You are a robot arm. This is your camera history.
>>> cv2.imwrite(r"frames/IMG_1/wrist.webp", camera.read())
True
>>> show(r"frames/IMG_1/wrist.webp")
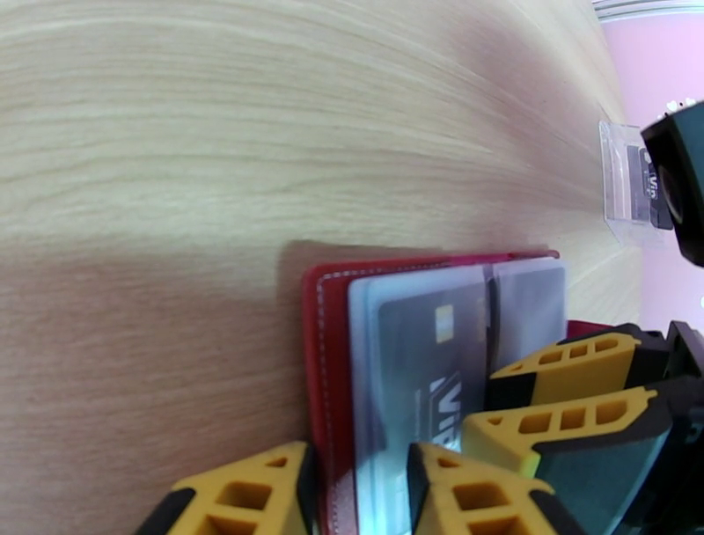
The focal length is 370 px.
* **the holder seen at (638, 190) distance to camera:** 262 mm.
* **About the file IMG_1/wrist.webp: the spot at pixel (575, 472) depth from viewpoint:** 68 mm.
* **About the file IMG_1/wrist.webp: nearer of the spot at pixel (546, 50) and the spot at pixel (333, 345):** The spot at pixel (333, 345).
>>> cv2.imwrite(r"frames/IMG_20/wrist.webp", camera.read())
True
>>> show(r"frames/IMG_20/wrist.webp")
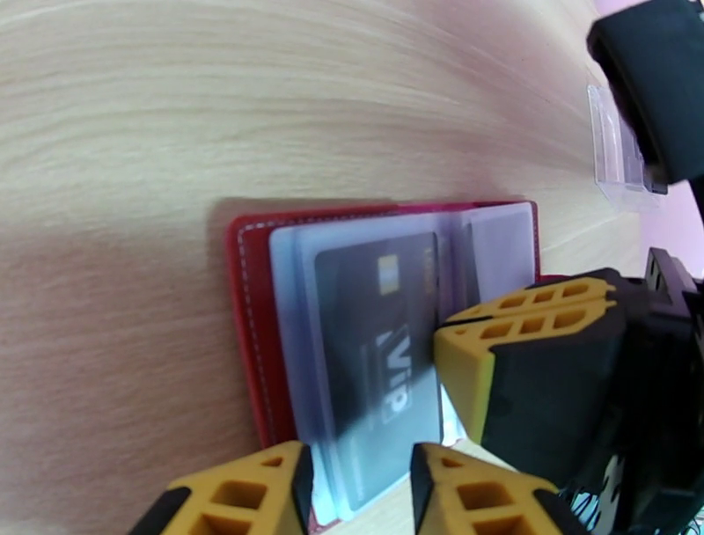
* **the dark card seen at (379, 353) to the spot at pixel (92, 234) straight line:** 84 mm.
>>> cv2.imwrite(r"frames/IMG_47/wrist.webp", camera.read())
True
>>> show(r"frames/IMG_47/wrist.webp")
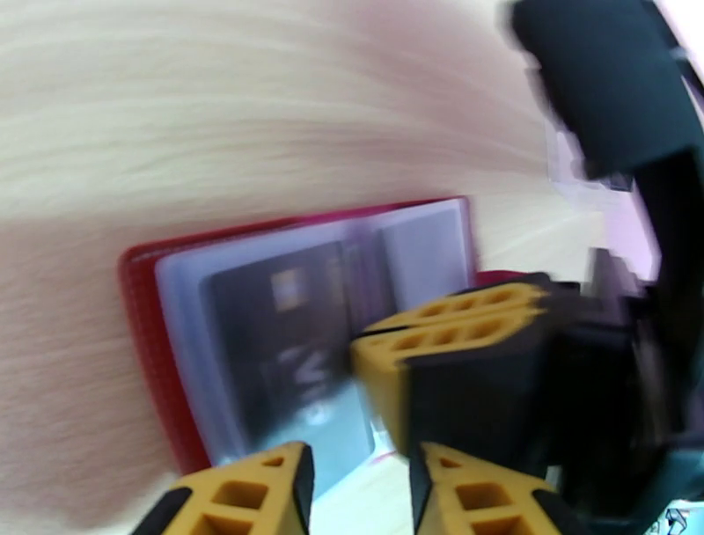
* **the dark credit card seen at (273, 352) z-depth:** 103 mm.
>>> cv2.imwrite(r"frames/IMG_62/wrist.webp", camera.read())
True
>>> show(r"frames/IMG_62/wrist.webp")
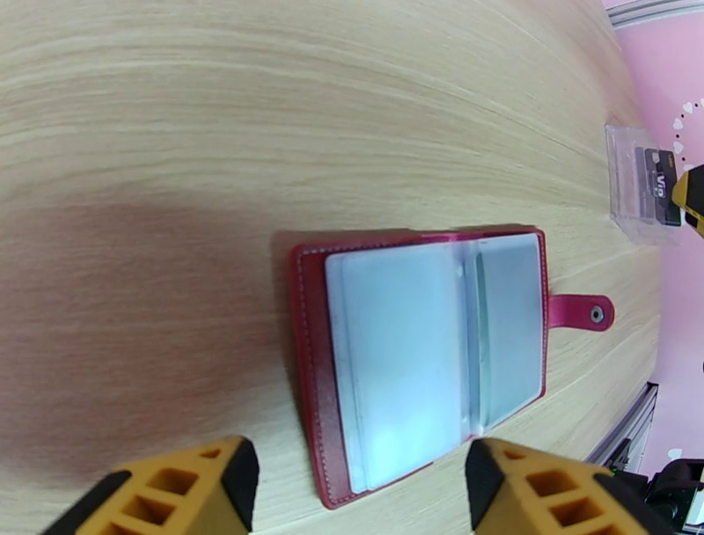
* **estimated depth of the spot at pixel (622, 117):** 340 mm.
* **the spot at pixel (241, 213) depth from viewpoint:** 115 mm.
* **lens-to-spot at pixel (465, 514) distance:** 179 mm.
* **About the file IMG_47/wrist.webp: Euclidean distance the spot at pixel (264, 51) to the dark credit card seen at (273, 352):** 97 mm.
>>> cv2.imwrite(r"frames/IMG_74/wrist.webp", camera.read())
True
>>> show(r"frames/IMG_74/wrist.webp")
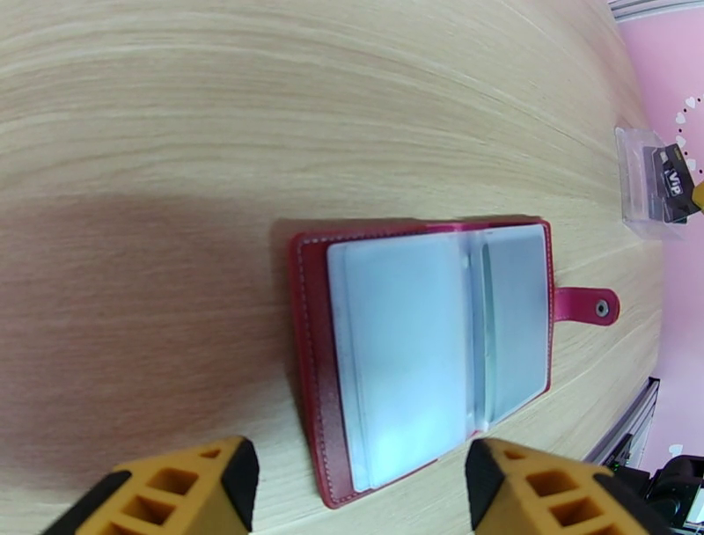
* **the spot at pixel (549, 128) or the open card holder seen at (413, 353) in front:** The open card holder seen at (413, 353).
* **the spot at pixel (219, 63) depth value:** 101 mm.
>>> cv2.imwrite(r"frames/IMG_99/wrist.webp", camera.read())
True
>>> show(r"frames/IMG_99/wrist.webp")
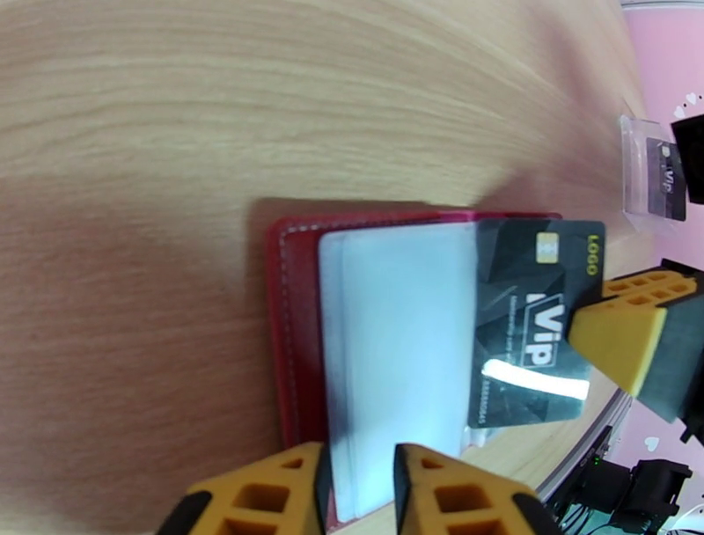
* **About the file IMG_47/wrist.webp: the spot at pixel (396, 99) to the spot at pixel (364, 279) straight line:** 81 mm.
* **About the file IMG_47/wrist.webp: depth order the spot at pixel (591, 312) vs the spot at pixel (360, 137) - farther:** The spot at pixel (360, 137).
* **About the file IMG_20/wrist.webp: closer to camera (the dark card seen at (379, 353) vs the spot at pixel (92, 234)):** The spot at pixel (92, 234).
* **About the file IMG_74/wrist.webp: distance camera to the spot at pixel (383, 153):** 135 mm.
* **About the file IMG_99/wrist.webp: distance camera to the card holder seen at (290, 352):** 88 mm.
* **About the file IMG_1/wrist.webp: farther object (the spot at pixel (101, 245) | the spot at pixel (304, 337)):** The spot at pixel (304, 337).
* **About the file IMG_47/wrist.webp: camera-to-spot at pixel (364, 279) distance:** 126 mm.
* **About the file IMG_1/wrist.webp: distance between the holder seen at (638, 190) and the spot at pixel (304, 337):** 344 mm.
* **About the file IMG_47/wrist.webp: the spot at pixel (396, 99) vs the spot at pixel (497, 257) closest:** The spot at pixel (396, 99).
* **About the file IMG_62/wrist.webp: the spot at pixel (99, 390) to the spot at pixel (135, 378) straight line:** 14 mm.
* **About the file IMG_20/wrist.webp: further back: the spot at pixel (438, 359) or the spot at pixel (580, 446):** The spot at pixel (438, 359).
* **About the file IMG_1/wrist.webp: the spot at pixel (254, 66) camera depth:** 79 mm.
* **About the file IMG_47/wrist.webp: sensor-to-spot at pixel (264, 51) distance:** 104 mm.
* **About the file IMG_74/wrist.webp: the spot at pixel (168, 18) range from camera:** 89 mm.
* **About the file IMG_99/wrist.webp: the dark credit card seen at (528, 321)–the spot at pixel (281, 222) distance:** 95 mm.
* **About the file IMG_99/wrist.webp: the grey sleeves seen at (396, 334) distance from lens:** 105 mm.
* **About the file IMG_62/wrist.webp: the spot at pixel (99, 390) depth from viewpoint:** 90 mm.
